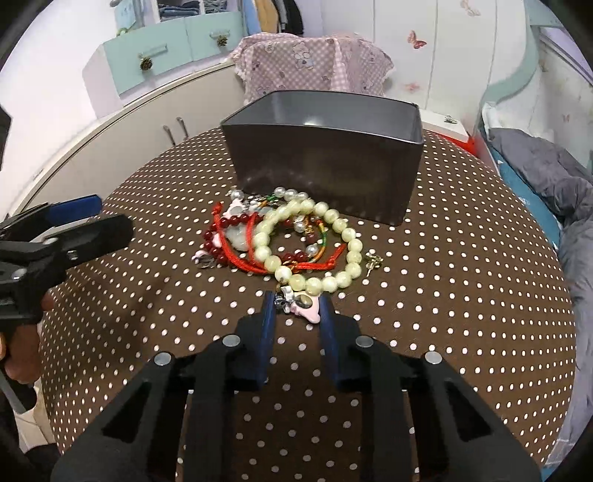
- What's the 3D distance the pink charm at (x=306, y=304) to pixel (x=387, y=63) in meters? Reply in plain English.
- My estimate is 1.458m.
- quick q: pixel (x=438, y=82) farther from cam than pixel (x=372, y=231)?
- Yes
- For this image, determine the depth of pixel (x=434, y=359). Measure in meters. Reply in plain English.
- Roughly 0.062m from the viewpoint.
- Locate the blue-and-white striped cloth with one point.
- This image doesn't seem to have a blue-and-white striped cloth in it.
